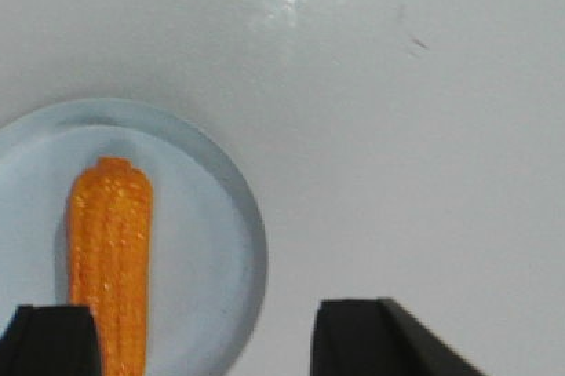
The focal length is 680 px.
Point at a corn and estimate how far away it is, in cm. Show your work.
Position in the image: (110, 196)
Edges: (70, 289), (146, 292)
Apparent size = sqrt((146 - 70)^2 + (292 - 289)^2) = 76 px
True size: about 3.9 cm
Distance = focal length * true size / apparent size = 680 * 3.9 / 76 = 34.9 cm
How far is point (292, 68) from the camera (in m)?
0.400
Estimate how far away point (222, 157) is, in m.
0.385
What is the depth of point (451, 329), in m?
0.386
